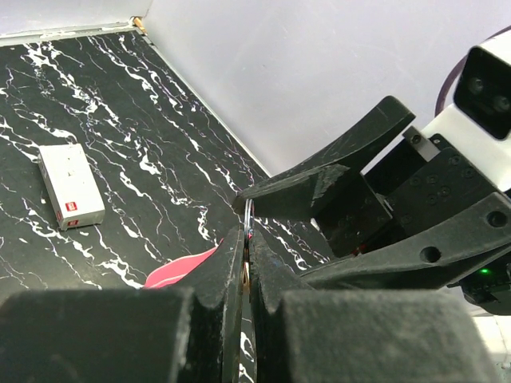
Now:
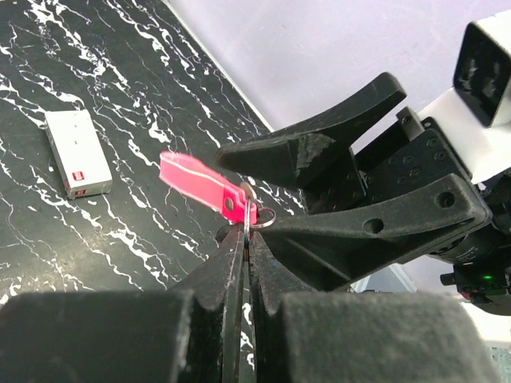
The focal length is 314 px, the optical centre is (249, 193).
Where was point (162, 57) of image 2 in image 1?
[151, 96]
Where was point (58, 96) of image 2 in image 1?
[52, 132]
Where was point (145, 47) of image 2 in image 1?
[135, 87]
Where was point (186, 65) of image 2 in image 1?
[174, 103]
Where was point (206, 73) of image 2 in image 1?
[193, 109]
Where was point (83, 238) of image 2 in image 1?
[74, 269]
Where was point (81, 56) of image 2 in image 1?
[74, 95]
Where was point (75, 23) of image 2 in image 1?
[69, 66]
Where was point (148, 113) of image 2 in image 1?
[139, 147]
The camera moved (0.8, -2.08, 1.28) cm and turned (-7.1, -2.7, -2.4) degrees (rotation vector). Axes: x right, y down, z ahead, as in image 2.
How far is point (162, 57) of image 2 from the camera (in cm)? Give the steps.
Same point in image 1: (151, 96)
Lens distortion: small
Without the rotation = (151, 96) rotated by (7.1, 2.7, 2.4) degrees = (168, 49)
Parallax in y = 49 - 57 = -8 px, too small to triangulate
Depth ~ 59.9 cm
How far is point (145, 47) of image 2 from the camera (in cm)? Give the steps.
Same point in image 1: (135, 87)
Lens distortion: small
Without the rotation = (135, 87) rotated by (7.1, 2.7, 2.4) degrees = (152, 39)
Parallax in y = 39 - 47 = -8 px, too small to triangulate
Depth ~ 58.5 cm
